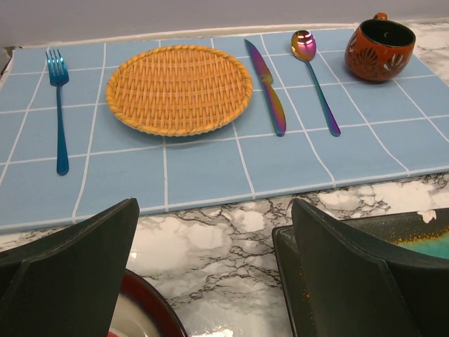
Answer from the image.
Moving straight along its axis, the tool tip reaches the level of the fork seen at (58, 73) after 25.6 cm.
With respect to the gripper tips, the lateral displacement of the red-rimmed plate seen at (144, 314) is 5.2 cm left.
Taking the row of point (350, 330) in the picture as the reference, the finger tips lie above it.
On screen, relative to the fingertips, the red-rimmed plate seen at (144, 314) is lower.
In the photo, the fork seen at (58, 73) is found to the left of the gripper.
